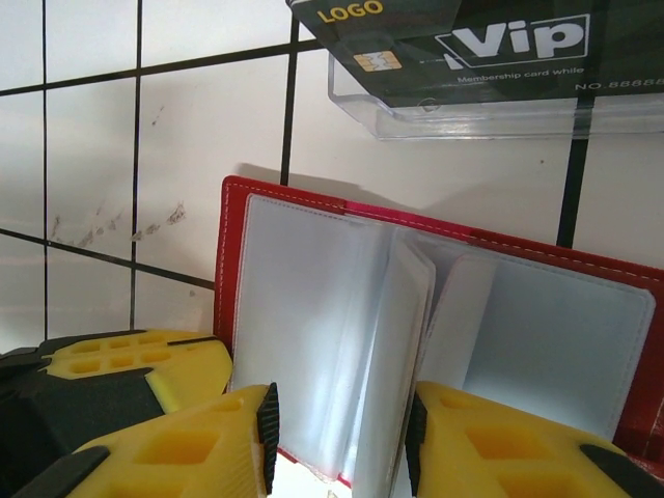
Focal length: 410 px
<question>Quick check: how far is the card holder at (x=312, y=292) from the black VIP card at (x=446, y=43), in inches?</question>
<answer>3.5 in</answer>
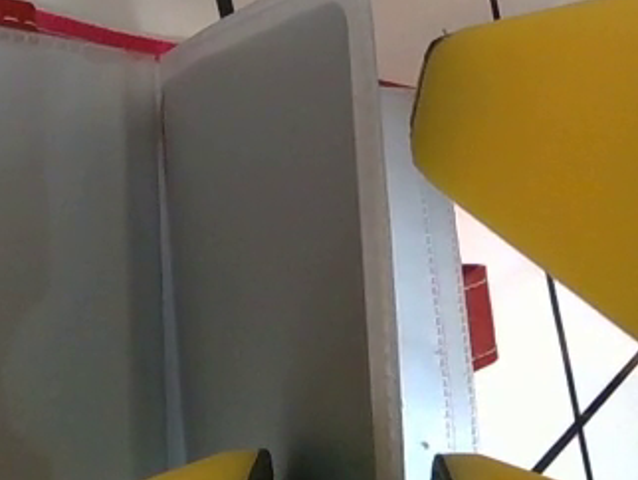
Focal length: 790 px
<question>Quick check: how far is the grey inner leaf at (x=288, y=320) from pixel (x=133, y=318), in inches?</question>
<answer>1.2 in</answer>
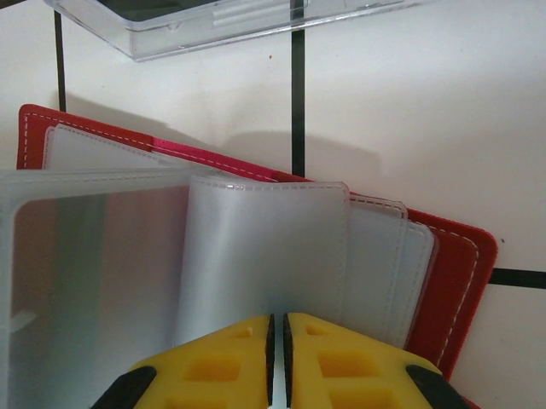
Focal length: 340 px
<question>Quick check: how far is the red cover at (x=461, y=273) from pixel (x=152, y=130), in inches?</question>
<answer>4.1 in</answer>
